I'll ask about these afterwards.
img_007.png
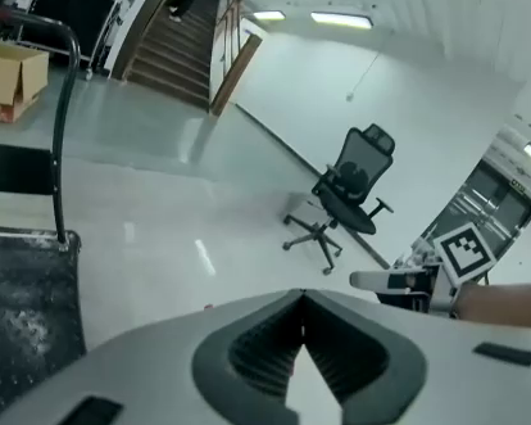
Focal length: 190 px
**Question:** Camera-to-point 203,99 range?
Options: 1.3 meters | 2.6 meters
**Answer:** 2.6 meters

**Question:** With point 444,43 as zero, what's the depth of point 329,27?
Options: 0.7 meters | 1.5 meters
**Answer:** 1.5 meters

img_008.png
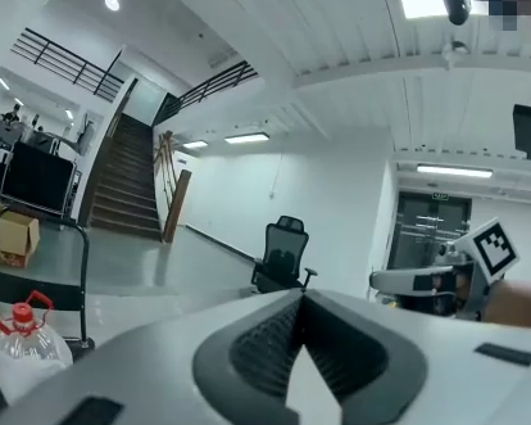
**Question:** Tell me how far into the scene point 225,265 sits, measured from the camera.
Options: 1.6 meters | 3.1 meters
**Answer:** 3.1 meters

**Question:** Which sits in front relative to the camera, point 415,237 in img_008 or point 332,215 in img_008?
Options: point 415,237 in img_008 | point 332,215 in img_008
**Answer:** point 332,215 in img_008

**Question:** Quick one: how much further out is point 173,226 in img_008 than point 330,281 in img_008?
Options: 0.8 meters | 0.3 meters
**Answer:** 0.8 meters

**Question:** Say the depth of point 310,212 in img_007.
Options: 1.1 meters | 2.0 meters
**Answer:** 2.0 meters

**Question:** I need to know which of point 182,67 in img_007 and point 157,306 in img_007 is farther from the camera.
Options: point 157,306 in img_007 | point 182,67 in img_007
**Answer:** point 182,67 in img_007

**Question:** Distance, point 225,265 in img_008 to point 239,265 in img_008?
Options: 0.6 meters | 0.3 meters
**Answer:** 0.3 meters

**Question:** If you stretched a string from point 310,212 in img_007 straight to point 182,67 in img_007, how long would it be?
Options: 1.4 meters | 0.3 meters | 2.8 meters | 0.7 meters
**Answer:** 2.8 meters

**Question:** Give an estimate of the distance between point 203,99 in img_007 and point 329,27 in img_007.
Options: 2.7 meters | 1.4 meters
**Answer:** 2.7 meters

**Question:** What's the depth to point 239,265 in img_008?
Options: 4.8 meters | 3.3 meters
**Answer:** 3.3 meters

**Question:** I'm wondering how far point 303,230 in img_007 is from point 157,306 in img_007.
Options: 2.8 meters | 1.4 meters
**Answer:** 1.4 meters

